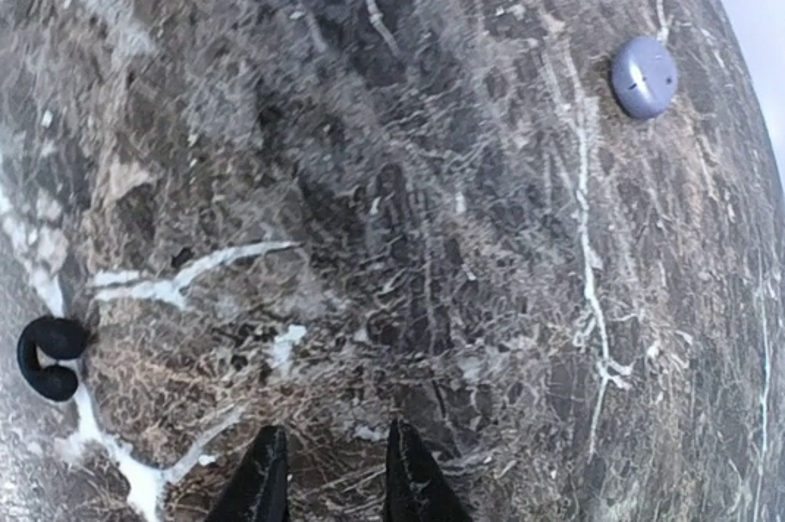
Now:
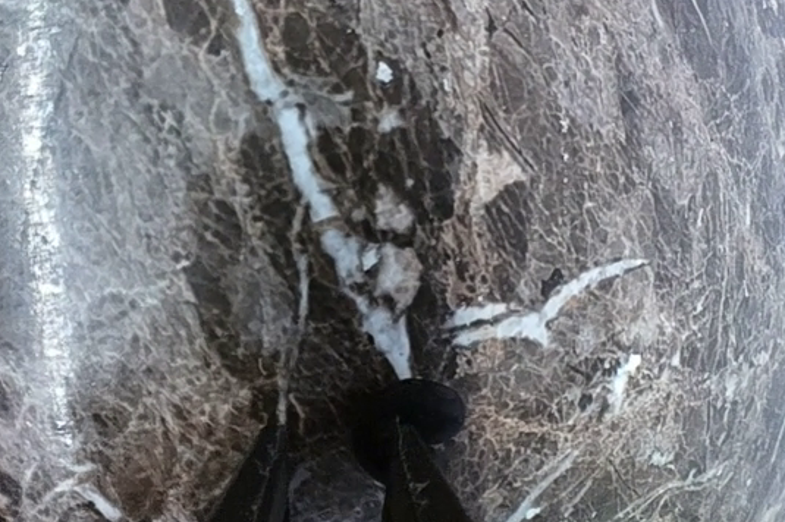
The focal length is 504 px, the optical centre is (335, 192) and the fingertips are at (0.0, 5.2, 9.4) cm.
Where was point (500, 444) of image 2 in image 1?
[151, 387]
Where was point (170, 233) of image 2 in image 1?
out of view
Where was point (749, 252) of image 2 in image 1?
[467, 238]
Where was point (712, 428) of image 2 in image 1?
[451, 411]
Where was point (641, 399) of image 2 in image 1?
[318, 369]
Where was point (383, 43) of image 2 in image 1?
[48, 100]
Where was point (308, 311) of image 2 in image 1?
out of view
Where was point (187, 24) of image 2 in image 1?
out of view
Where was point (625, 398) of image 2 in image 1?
[293, 365]
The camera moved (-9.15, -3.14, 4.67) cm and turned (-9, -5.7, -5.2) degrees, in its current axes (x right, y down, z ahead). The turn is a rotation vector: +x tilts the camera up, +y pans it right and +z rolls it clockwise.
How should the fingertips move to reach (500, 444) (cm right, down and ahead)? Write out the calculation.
Same point in image 1: (151, 387)
Lens distortion: too large to triangulate
Estimated depth ≈ 11.4 cm
Right of the camera ≈ 4.3 cm
Down from the camera ≈ 6.5 cm
From the fingertips = (right, down, depth) - fingertips = (4.3, 6.5, 11.4) - (0.0, 5.2, 9.4) = (4.3, 1.3, 2.0) cm
Between the fingers? no
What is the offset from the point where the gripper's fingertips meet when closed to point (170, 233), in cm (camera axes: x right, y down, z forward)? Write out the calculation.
Same point in image 1: out of view, so can't triangulate
Estimated depth ≈ 9.4 cm
Right of the camera = (x - centre x) · depth / focal length = (170 - 335) · 9.4 / 504 = -3.1 cm
Down from the camera = (y - centre y) · depth / focal length = (233 - 192) · 9.4 / 504 = 0.8 cm
From the fingertips = (right, down, depth) - fingertips = (-3.1, 0.8, 9.4) - (0.0, 5.2, 9.4) = (-3.1, -4.4, 0.0) cm
Between the fingers? no
